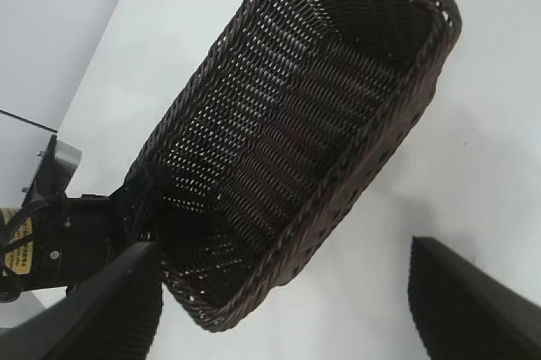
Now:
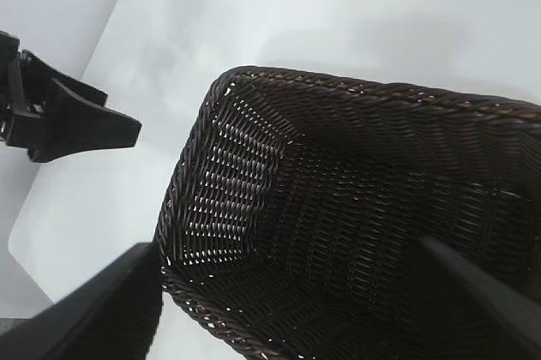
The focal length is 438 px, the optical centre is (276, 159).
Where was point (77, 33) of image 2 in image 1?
[74, 39]
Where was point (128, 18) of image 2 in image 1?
[125, 24]
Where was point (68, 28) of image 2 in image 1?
[65, 34]
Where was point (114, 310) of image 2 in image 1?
on the gripper
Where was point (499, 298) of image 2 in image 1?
on the gripper
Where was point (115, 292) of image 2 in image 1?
on the gripper
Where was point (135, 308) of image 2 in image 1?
on the gripper
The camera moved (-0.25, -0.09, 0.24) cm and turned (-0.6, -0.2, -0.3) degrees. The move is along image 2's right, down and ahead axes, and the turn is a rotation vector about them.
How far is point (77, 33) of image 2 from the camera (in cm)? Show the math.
Same point in image 1: (74, 39)
Lens distortion: small
Without the rotation = (74, 39) rotated by (0.6, 0.2, 0.3) degrees = (76, 33)
Disparity in x = 76 - 77 = -1 px, too small to triangulate
Depth ≈ 69.3 cm
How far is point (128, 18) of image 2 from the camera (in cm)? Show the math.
Same point in image 1: (125, 24)
Lens distortion: small
Without the rotation = (125, 24) rotated by (0.6, 0.2, 0.3) degrees = (127, 18)
Disparity in x = 127 - 128 = -1 px, too small to triangulate
Depth ≈ 68.2 cm
